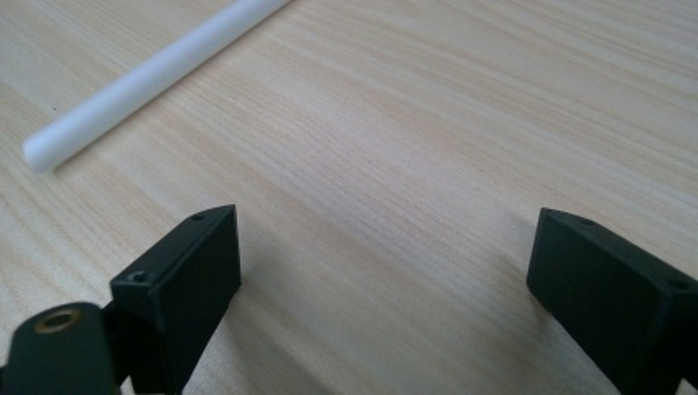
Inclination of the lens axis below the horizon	62°
